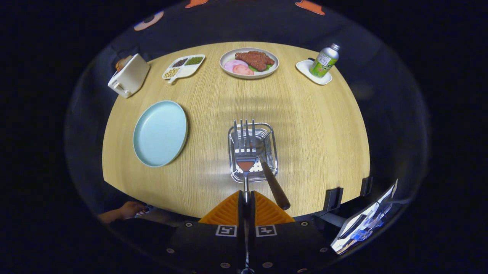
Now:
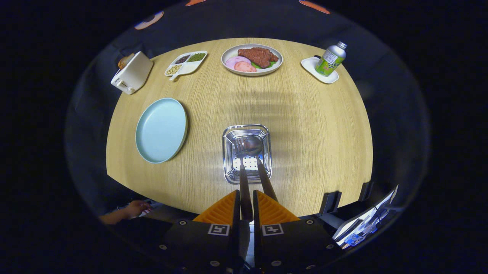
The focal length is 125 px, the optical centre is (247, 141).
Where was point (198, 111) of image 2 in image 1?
[198, 114]
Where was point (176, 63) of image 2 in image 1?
[173, 66]
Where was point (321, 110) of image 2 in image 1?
[317, 111]
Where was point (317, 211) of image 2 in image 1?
[321, 208]
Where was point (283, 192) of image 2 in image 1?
[286, 190]
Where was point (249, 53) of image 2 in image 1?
[247, 56]
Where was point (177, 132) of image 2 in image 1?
[177, 135]
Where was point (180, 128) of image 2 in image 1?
[180, 131]
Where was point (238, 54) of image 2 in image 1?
[236, 57]
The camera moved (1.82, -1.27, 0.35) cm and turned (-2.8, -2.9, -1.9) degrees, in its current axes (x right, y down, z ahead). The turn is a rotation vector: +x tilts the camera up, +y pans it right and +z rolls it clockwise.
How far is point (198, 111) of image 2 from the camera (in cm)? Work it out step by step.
In image 1: (198, 114)
Lens distortion: too large to triangulate
Estimated depth ≈ 31.5 cm
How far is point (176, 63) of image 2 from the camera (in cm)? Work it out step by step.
In image 1: (173, 66)
Lens distortion: too large to triangulate
Estimated depth ≈ 34.5 cm
